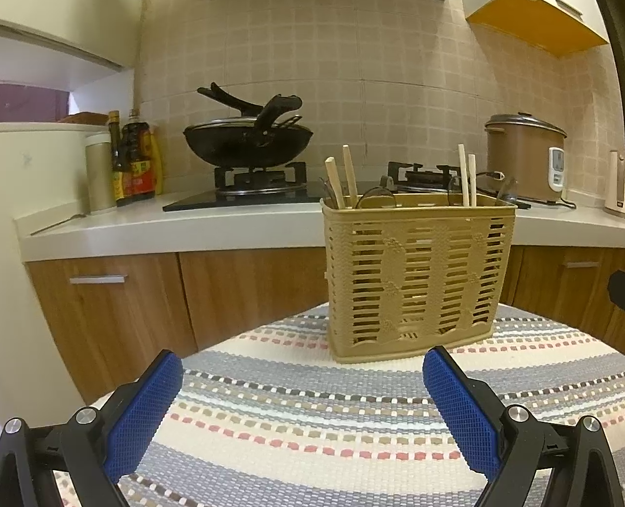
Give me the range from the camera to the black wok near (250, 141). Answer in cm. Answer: Approximately 56.4 cm
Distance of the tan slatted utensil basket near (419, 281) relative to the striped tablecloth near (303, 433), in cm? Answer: Approximately 15.6 cm
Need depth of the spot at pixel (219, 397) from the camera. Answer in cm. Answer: Approximately 23.2 cm
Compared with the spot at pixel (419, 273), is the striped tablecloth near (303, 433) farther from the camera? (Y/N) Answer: N
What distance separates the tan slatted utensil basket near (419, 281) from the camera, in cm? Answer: Approximately 24.8 cm
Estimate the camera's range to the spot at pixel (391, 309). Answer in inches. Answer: Approximately 10.1 in
